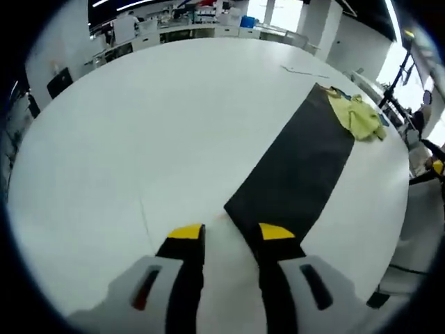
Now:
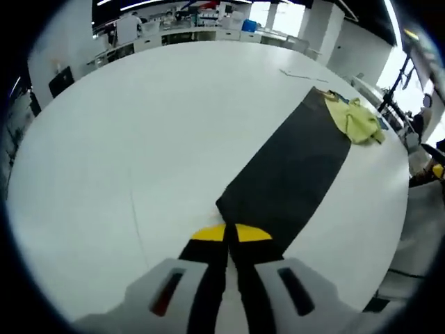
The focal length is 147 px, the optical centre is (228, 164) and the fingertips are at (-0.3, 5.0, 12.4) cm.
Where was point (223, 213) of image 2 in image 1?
[232, 214]
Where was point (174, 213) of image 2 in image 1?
[181, 212]
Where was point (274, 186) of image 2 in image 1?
[284, 184]
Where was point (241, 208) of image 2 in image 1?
[251, 207]
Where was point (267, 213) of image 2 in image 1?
[278, 211]
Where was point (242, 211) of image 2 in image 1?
[252, 210]
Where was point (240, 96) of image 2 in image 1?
[245, 93]
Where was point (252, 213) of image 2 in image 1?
[262, 212]
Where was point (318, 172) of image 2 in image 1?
[325, 169]
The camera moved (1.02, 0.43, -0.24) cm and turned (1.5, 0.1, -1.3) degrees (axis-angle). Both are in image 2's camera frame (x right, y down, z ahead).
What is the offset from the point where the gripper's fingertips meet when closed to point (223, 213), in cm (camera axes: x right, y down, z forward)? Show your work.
Same point in image 1: (232, 214)
Lens distortion: small
With the camera's turn undone = (232, 214) rotated by (-1.5, -0.1, 1.3) degrees = (231, 218)
Disparity in x = 231 - 223 = 8 px, too small to triangulate
Estimated depth ≈ 13.5 cm
Right of the camera ≈ -0.5 cm
Down from the camera ≈ 4.8 cm
Offset = (right, down, depth) - fingertips = (-0.5, 4.8, 13.5) - (-0.3, 5.0, 12.4) = (-0.2, -0.2, 1.1) cm
Would the fingertips close on that exact spot? maybe
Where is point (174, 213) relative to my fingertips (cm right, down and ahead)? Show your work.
Same point in image 1: (181, 212)
Lens distortion: small
With the camera's turn undone = (181, 212) rotated by (-1.5, -0.1, 1.3) degrees = (179, 215)
Disparity in x = 179 - 174 = 5 px, too small to triangulate
Estimated depth ≈ 13.8 cm
Right of the camera ≈ -5.6 cm
Down from the camera ≈ 5.1 cm
Offset = (right, down, depth) - fingertips = (-5.6, 5.1, 13.8) - (-0.3, 5.0, 12.4) = (-5.3, 0.1, 1.4) cm
Would the fingertips close on that exact spot? no
